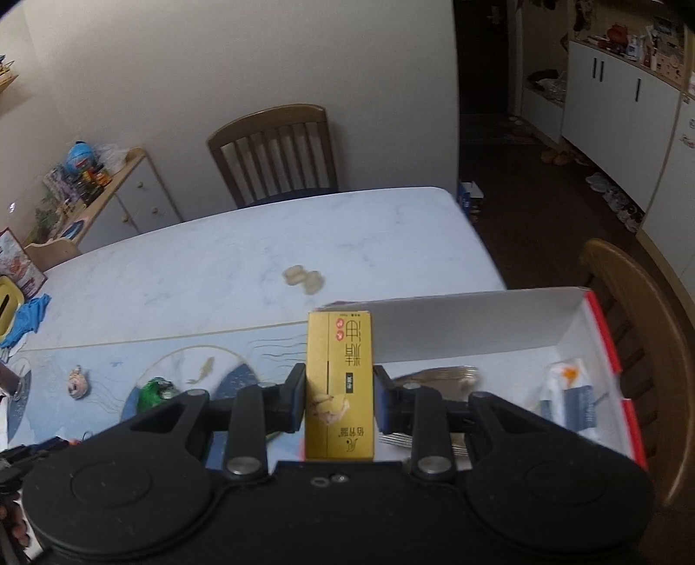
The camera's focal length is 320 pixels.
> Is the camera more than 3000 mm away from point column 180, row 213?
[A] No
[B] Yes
A
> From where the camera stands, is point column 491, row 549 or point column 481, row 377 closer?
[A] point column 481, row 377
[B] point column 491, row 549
B
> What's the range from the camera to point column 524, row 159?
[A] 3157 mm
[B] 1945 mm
B
